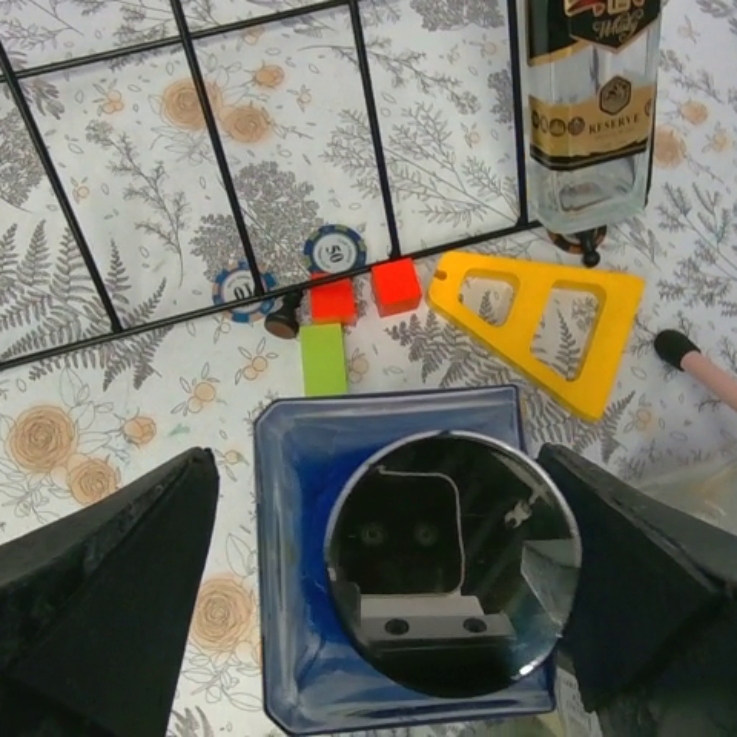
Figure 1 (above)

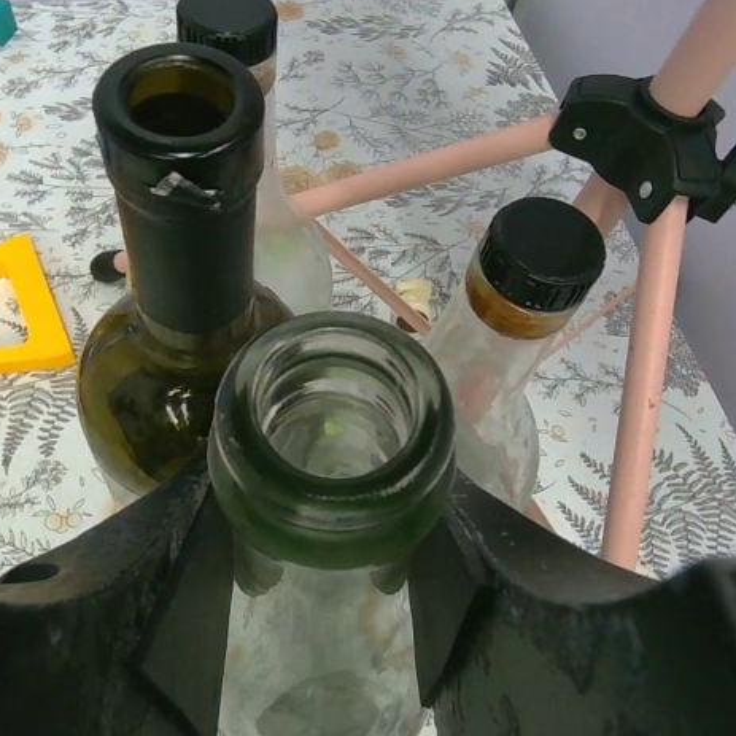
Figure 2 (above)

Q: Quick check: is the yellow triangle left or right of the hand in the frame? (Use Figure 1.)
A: right
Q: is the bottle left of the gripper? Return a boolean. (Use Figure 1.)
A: false
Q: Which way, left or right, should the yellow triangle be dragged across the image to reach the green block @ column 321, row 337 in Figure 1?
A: left
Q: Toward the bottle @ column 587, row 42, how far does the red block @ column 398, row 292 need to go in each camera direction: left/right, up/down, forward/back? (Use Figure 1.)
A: 9.3 cm right, 11.9 cm up, 6.3 cm back
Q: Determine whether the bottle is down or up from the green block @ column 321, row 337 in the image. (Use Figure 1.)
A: up
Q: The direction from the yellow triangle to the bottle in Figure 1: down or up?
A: up
